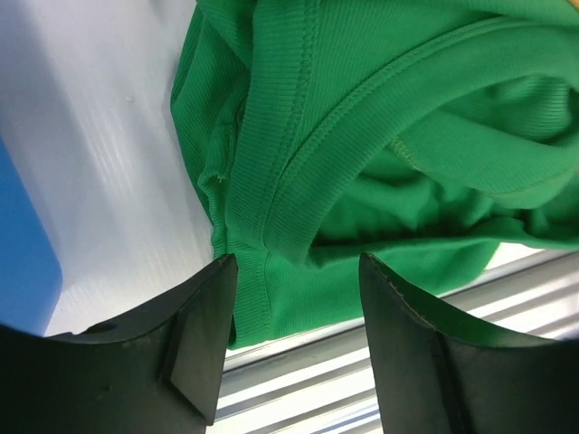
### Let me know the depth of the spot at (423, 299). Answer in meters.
0.094 m.

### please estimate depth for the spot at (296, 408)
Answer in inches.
10.2 in.

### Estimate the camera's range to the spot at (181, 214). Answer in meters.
0.196 m.

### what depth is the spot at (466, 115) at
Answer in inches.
5.7 in.

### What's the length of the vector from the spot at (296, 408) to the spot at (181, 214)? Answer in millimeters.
168 mm.

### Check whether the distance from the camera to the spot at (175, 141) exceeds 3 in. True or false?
True.

